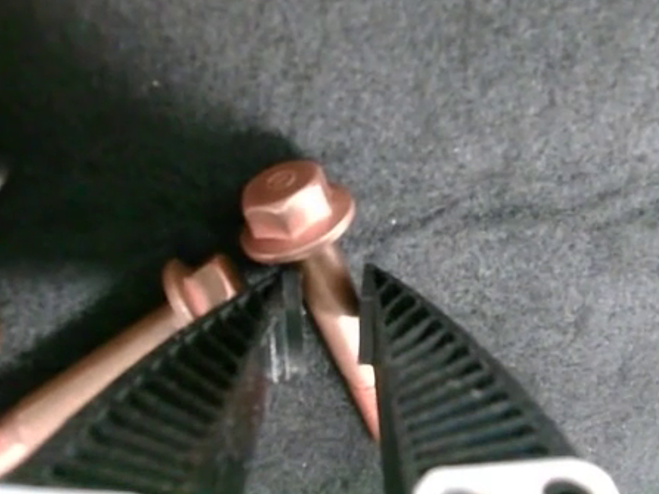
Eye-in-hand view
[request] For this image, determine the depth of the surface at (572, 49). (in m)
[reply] 0.153
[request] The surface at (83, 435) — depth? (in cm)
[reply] 8.8
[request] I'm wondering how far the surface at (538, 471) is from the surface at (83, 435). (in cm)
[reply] 5.7
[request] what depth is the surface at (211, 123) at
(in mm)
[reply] 134
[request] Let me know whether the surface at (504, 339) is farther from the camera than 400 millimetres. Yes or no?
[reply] no
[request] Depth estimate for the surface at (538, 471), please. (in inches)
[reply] 3.2
